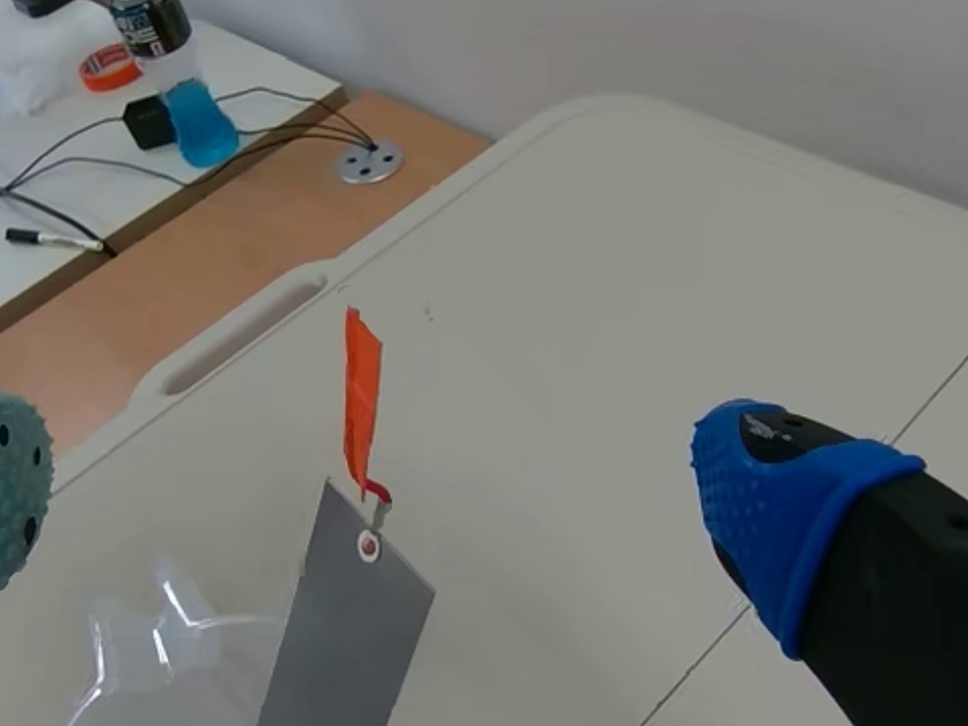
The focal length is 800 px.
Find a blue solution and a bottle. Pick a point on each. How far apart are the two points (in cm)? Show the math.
Blue solution: pixel (203, 130), depth ~ 88.5 cm
Bottle: pixel (148, 15), depth ~ 76.6 cm
Difference across the image ~ 7.5 cm
Depth difference = 88.5 - 76.6 = 11.9 cm
Total distance = sqrt(difference across the image**2 + depth difference**2) = sqrt(7.5**2 + 11.9**2) = 14.1 cm
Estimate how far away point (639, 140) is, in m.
0.440
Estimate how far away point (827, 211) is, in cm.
38.0
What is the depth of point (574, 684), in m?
0.270
